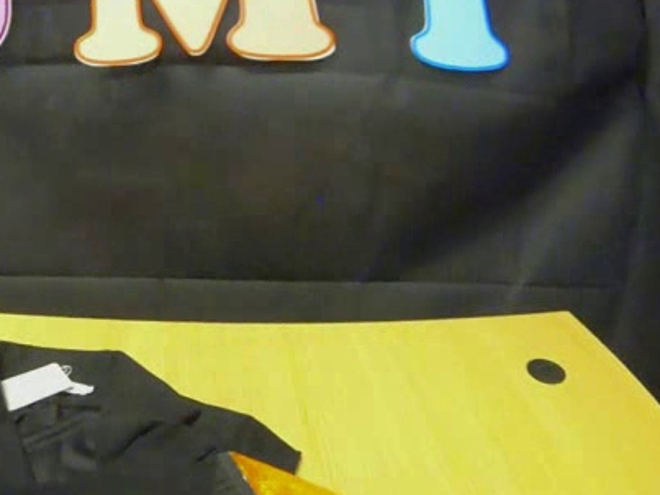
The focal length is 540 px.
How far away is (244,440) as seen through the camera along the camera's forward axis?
42.9 centimetres

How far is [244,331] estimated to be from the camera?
631mm

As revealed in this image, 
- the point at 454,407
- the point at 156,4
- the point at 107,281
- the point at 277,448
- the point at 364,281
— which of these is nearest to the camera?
the point at 277,448

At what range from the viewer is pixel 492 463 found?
0.454 metres

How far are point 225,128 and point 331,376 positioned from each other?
40.4cm

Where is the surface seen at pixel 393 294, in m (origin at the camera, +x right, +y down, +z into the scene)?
(0.109, 0.082, 0.899)

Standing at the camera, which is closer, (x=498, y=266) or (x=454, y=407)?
(x=454, y=407)

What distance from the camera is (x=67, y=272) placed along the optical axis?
2.466 feet

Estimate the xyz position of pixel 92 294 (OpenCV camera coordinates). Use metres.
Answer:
(-0.364, 0.081, 0.774)

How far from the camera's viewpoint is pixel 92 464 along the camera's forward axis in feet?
1.183

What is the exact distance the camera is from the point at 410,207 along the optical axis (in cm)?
84.4

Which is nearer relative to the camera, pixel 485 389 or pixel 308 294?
pixel 485 389

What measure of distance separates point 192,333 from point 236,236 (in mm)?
233

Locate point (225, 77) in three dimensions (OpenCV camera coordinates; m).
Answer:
(-0.127, -0.264, 0.709)

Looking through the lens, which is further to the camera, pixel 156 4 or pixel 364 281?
pixel 364 281

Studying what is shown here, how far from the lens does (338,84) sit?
29.47 inches

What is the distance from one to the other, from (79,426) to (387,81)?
64.6 centimetres

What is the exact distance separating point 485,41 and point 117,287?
2.395ft

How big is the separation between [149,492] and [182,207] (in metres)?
0.507

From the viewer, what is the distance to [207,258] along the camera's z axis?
798 millimetres

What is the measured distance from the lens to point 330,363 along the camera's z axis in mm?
586

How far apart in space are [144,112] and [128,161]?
84mm

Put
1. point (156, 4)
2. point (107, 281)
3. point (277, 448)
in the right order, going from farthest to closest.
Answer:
point (107, 281), point (156, 4), point (277, 448)
